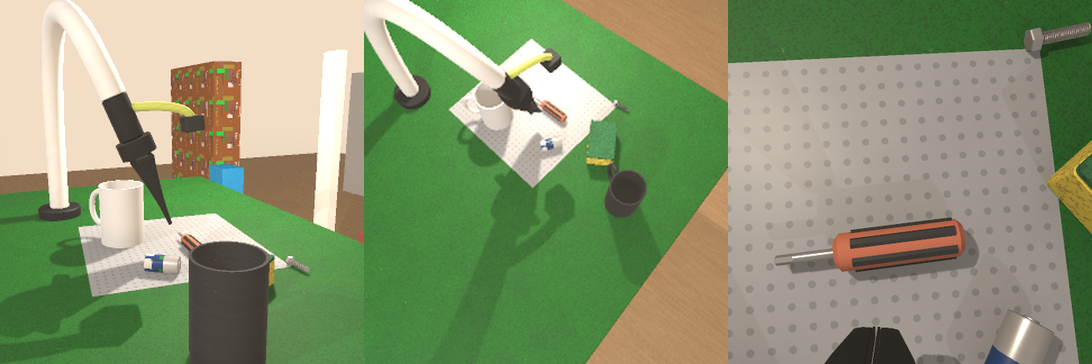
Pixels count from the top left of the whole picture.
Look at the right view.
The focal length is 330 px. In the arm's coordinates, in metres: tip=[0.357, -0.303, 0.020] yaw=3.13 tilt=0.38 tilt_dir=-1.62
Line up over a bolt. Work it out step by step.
Bolt: at (1054, 35)
Spot straight below the gripper: (882, 309)
Error right in the picture ≈ 0.100 m
Error up in the picture ≈ 0.171 m
Picture right, in the arm's axes = (cos(yaw), sin(yaw)) = (cos(3.13), sin(3.13)) = (-1.000, 0.012)
Picture up, in the arm's axes = (-sin(yaw), cos(yaw)) = (-0.012, -1.000)
Move = error right · picture right + error up · picture up = 0.100 · (-1.000, 0.012) + 0.171 · (-0.012, -1.000) = (-0.102, -0.170) m
New position = tip + move = (0.357, -0.303) + (-0.102, -0.170) = (0.255, -0.473) m
Distance to move = √((-0.102)² + (-0.170)²) = 0.198 m
Lined up before moving (within 0.02 m)? 0.198 ≥ 0.02, so no
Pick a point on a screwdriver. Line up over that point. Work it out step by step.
Screwdriver: at (889, 246)
Spot straight below the gripper: (882, 309)
Error right in the picture ≈ 0.003 m
Error up in the picture ≈ 0.037 m
Picture right, in the arm's axes = (cos(yaw), sin(yaw)) = (cos(3.13), sin(3.13)) = (-1.000, 0.012)
Picture up, in the arm's axes = (-sin(yaw), cos(yaw)) = (-0.012, -1.000)
Move = error right · picture right + error up · picture up = 0.003 · (-1.000, 0.012) + 0.037 · (-0.012, -1.000) = (-0.003, -0.037) m
New position = tip + move = (0.357, -0.303) + (-0.003, -0.037) = (0.354, -0.340) m
Distance to move = √((-0.003)² + (-0.037)²) = 0.037 m
Lined up before moving (within 0.02 m)? 0.037 ≥ 0.02, so no
